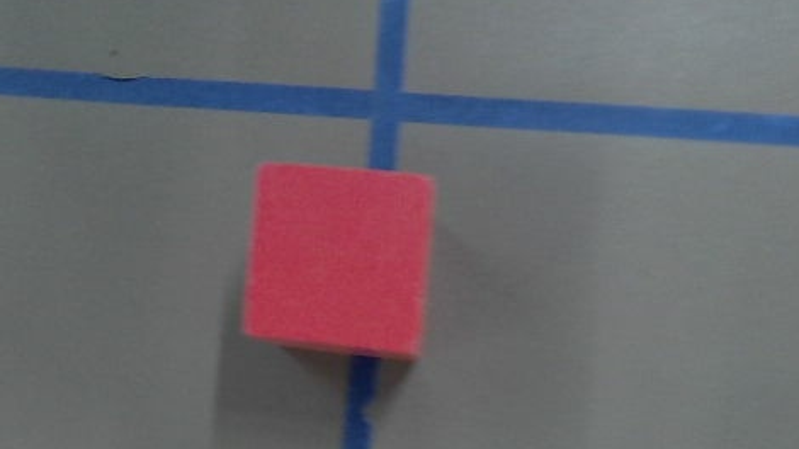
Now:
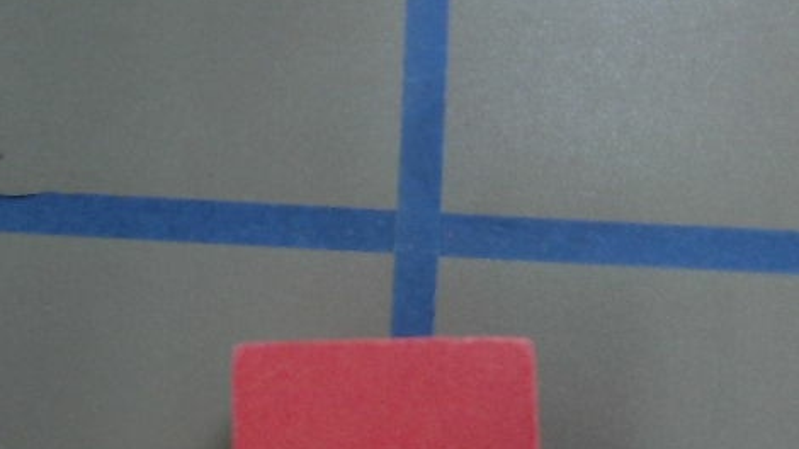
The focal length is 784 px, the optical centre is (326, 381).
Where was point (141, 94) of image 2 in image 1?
[207, 11]
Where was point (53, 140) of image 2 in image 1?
[149, 42]
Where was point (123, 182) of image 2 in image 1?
[194, 71]
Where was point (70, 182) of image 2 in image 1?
[160, 70]
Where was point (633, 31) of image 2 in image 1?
out of view
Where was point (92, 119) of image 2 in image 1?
[175, 28]
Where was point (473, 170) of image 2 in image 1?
[425, 64]
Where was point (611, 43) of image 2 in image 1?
out of view
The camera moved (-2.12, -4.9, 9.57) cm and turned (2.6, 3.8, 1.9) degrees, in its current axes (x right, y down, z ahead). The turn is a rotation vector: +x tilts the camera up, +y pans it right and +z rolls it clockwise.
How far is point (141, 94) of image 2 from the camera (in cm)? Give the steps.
In image 1: (207, 11)
Lens distortion: small
Without the rotation = (207, 11) rotated by (-2.6, -3.8, -1.9) degrees = (145, 54)
Disparity in y = 54 − 94 = -40 px
Pixels from centre = 54 − 381 = -327 px
Depth = (focal length × move down − pixels from centre × move ahead) ÷ disparity = (784 × (-4.9) − (-327) × 9.57) ÷ (-40) = (-3841.6 − (-3129.39)) ÷ (-40) = -712.21 ÷ (-40) = 17.8 cm
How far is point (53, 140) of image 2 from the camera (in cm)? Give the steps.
In image 1: (149, 42)
Lens distortion: small
Without the rotation = (149, 42) rotated by (-2.6, -3.8, -1.9) degrees = (87, 85)
Disparity in y = 85 − 140 = -55 px
Pixels from centre = 85 − 381 = -296 px
Depth = (focal length × move down − pixels from centre × move ahead) ÷ disparity = (784 × (-4.9) − (-296) × 9.57) ÷ (-55) = (-3841.6 − (-2832.72)) ÷ (-55) = -1008.88 ÷ (-55) = 18.3 cm
